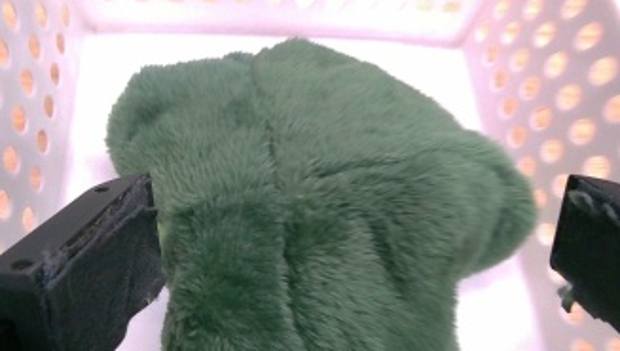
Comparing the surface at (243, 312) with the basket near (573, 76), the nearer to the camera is the surface at (243, 312).
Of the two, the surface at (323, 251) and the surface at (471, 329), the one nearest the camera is the surface at (323, 251).
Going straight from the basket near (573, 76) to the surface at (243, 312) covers 14.6 cm.
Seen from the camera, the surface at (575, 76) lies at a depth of 15.3 cm.
